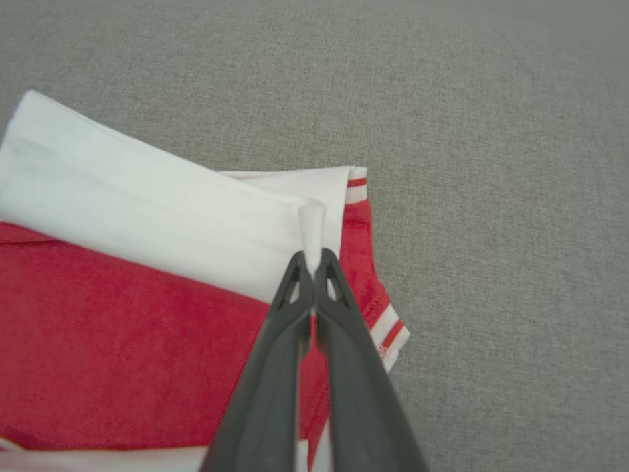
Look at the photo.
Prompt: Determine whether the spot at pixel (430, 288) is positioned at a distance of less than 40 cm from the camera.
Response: Yep.

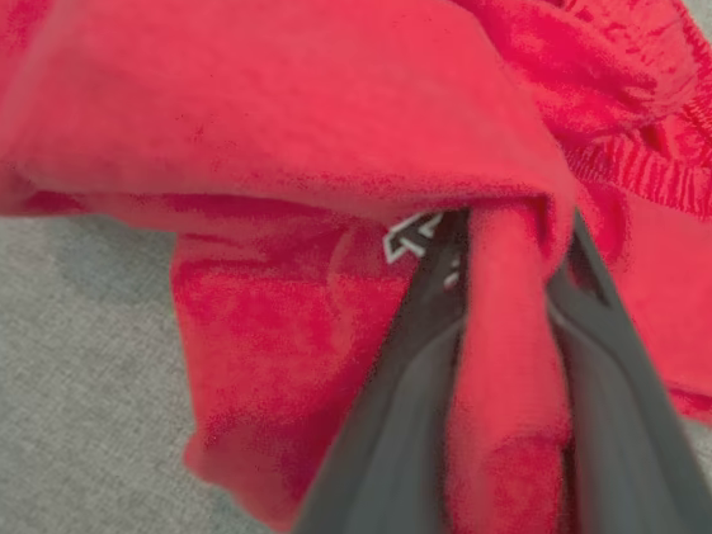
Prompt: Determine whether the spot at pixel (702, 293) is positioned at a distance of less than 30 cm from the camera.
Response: Yep.

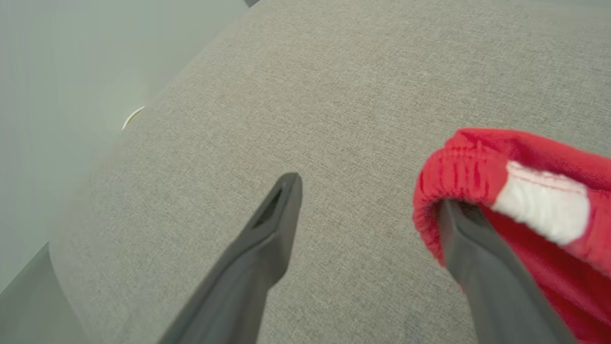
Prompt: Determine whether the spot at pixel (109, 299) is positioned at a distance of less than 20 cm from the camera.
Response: Nope.

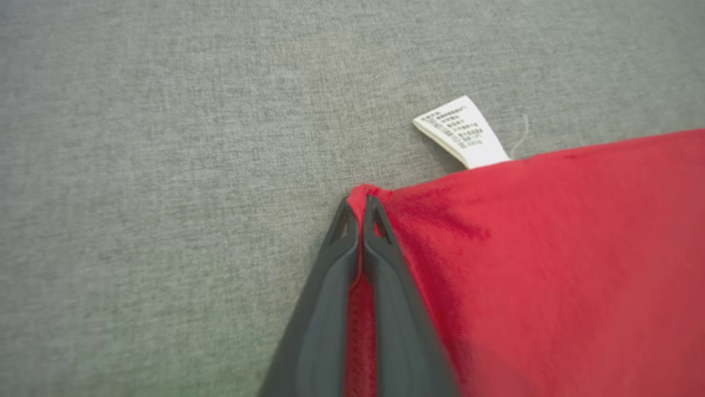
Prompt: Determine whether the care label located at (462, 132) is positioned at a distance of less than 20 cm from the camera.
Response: Yep.

